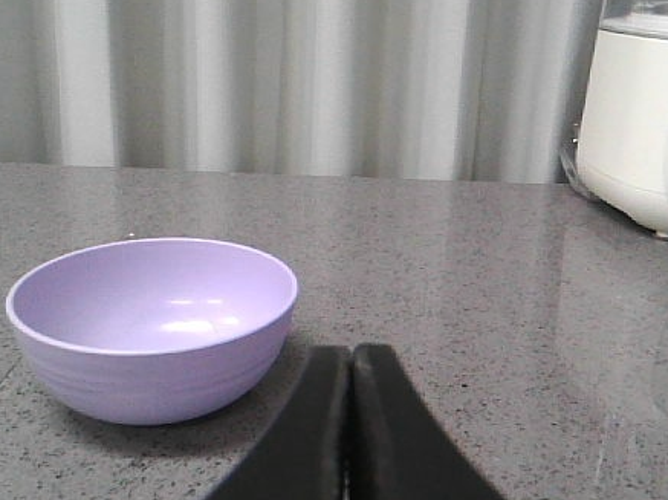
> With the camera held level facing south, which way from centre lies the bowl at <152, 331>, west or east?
east
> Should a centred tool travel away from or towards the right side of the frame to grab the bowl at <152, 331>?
away from
